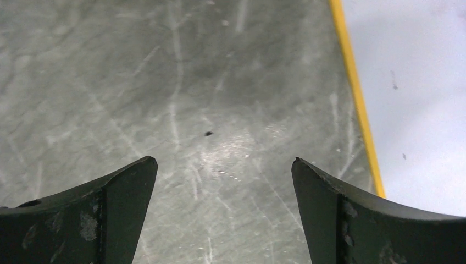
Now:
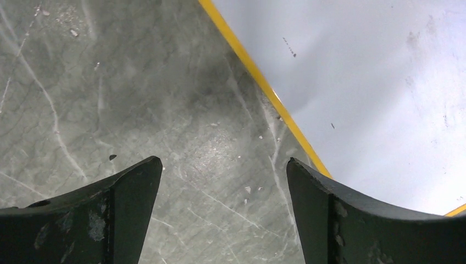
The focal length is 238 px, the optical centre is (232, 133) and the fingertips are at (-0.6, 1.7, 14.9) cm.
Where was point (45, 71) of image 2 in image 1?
[188, 47]
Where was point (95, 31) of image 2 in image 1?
[242, 26]
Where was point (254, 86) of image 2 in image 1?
[349, 105]
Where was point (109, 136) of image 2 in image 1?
[214, 115]
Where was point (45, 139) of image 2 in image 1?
[160, 104]
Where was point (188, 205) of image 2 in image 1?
[253, 195]
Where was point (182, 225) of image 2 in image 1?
[240, 211]
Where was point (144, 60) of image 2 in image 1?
[271, 59]
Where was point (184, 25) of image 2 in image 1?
[315, 40]
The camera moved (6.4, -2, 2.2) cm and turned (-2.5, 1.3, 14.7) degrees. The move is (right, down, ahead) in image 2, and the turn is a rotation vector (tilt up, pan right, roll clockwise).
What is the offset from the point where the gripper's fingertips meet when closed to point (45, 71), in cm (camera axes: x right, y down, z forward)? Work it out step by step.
Match in image 1: (188, 47)
Lens distortion: small
With the camera's turn undone = (188, 47) rotated by (2.5, -1.3, -14.7) degrees = (159, 50)
Parallax in x = 159 - 45 = 114 px
Pixels from centre = 159 - 232 = -73 px
Depth = (focal length * move right - pixels from centre * move ahead) / parallax = (238 * 6.4 - (-73) * 2.2) / 114 = (1523.2 - (-160.6)) / 114 = 1683.8 / 114 = 14.8 cm
Right of the camera: about -11.8 cm
Down from the camera: about -3.9 cm
From the fingertips = (right, down, depth) - fingertips = (-11.8, -3.9, 14.8) - (-0.6, 1.7, 14.9) = (-11.2, -5.6, -0.1) cm
Between the fingers? no
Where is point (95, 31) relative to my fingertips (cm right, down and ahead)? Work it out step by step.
Match in image 1: (242, 26)
Lens distortion: small
With the camera's turn undone = (242, 26) rotated by (2.5, -1.3, -14.7) degrees = (207, 15)
Parallax in x = 207 - 95 = 112 px
Pixels from centre = 207 - 232 = -25 px
Depth = (focal length * move right - pixels from centre * move ahead) / parallax = (238 * 6.4 - (-25) * 2.2) / 112 = (1523.2 - (-55)) / 112 = 1578.2 / 112 = 14.1 cm
Right of the camera = (x - centre x) * depth / focal length = (95 - 232) * 14.1 / 238 = -8.1 cm
Down from the camera = (y - centre y) * depth / focal length = (31 - 133) * 14.1 / 238 = -6.0 cm
From the fingertips = (right, down, depth) - fingertips = (-8.1, -6.0, 14.1) - (-0.6, 1.7, 14.9) = (-7.5, -7.7, -0.8) cm
Between the fingers? no
